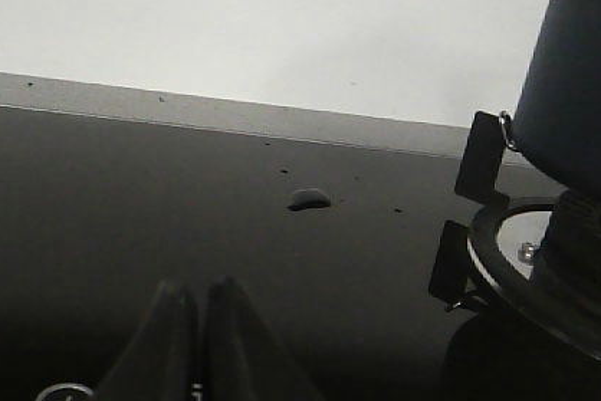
> In this picture, the pot at (598, 89) is left of the gripper or right?
right
> What is the depth value of the pot at (598, 89) (cm)? Just the number.
28.2
